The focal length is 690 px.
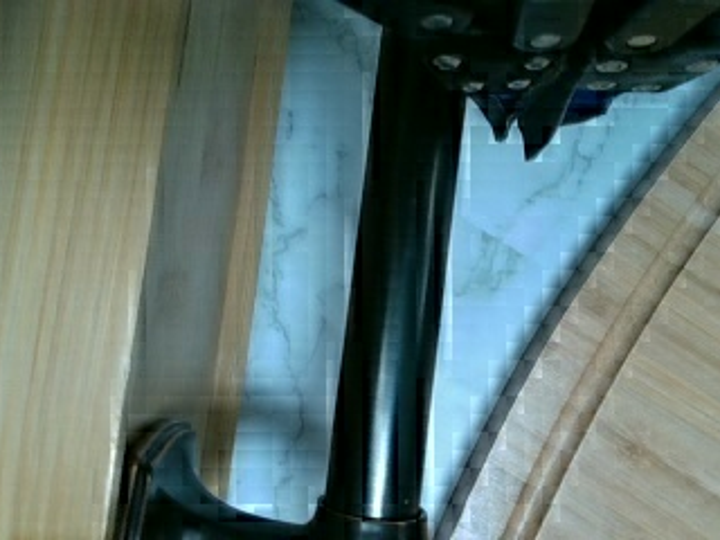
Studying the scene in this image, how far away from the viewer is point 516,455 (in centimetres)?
22.2

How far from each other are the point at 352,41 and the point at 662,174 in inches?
4.45

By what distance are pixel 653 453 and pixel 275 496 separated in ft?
0.40

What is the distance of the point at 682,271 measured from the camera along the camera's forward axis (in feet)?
0.74

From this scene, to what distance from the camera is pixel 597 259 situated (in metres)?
0.23

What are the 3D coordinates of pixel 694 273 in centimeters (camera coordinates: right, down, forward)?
(11.0, 0.1, 22.7)

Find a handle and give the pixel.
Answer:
(397, 313)

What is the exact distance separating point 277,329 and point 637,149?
13.6 centimetres

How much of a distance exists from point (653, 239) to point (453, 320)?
7.2 centimetres

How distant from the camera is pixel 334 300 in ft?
0.75

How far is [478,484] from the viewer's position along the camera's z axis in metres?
0.22

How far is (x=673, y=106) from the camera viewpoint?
23.5 centimetres

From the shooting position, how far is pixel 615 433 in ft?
0.73

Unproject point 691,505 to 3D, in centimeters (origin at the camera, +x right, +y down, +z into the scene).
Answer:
(10.6, 7.5, 22.1)

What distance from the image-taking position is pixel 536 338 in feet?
0.75
